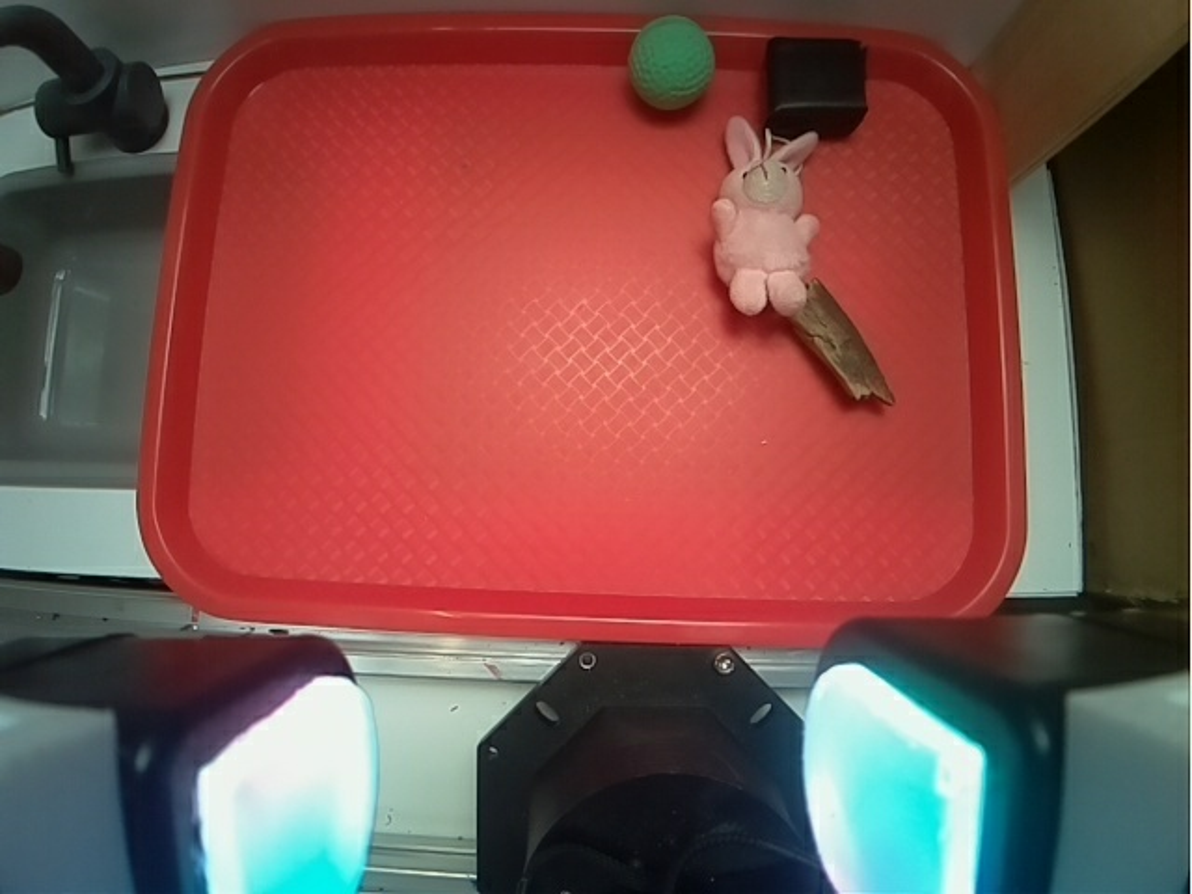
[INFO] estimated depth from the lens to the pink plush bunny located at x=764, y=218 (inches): 10.4
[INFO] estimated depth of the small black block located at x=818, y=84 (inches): 11.0
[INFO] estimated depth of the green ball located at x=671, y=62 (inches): 10.9
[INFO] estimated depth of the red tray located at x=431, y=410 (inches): 11.6
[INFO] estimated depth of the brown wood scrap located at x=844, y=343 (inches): 10.7
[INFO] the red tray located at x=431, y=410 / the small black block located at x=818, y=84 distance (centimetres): 24.1
